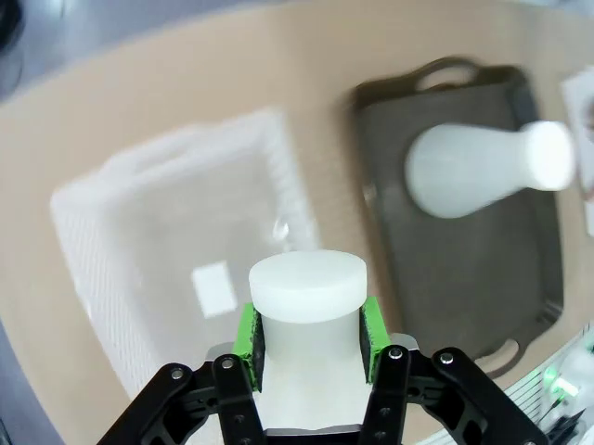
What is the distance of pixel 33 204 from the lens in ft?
0.98

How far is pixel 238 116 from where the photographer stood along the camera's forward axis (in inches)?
12.90

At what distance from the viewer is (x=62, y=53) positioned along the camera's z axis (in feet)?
3.30

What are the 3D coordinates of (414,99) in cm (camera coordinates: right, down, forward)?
(13.5, -14.5, 35.0)

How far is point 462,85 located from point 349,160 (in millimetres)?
182

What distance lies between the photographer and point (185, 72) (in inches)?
12.35

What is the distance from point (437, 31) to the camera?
1.149 ft

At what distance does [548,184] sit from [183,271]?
0.34m

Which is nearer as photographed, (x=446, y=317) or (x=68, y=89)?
(x=68, y=89)

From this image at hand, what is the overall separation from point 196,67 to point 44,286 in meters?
0.30

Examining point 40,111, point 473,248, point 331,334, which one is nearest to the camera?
point 331,334

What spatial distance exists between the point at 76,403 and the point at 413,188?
489 mm

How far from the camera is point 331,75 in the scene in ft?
1.11

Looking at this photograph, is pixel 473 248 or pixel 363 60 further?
pixel 473 248

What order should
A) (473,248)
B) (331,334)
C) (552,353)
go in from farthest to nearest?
(552,353) → (473,248) → (331,334)

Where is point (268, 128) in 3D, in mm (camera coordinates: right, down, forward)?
(-22, -79, 261)

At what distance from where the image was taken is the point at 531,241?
0.40m

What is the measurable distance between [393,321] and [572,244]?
0.35m

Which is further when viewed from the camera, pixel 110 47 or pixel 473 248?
pixel 473 248

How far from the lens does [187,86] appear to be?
31.6 cm

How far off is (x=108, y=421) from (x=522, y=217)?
612 mm

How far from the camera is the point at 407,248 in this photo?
36.4cm

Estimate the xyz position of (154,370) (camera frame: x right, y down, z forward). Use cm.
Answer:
(-15.7, 15.9, 32.7)
